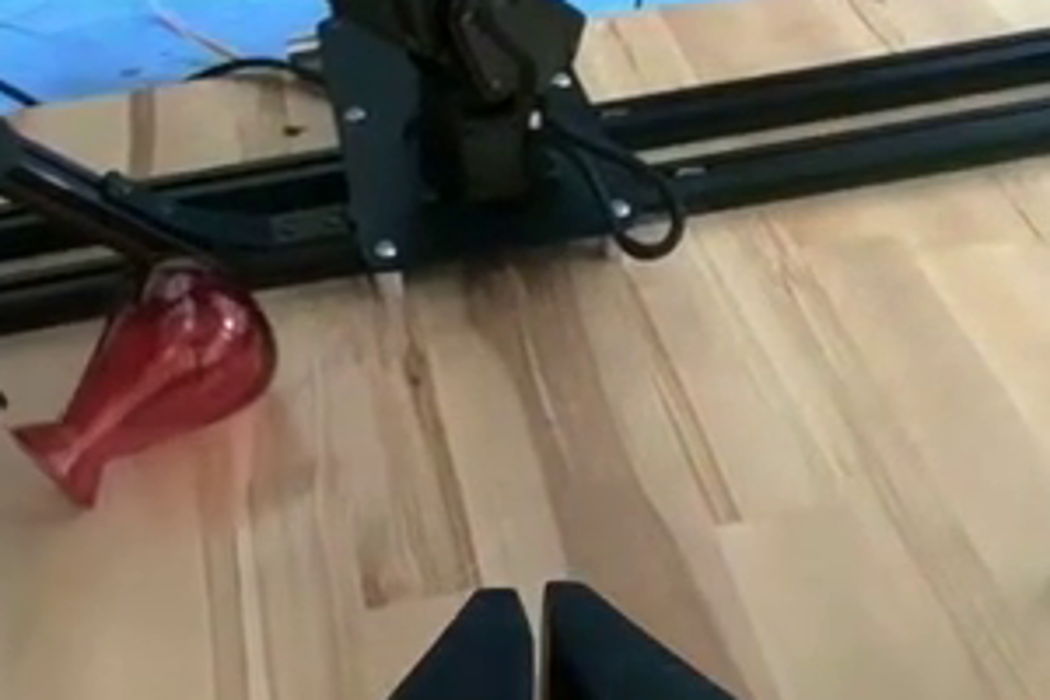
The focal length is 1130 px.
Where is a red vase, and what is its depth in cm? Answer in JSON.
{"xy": [176, 372], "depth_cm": 44.4}
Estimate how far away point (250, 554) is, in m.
0.433
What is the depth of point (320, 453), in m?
0.463
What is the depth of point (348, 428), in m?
0.470
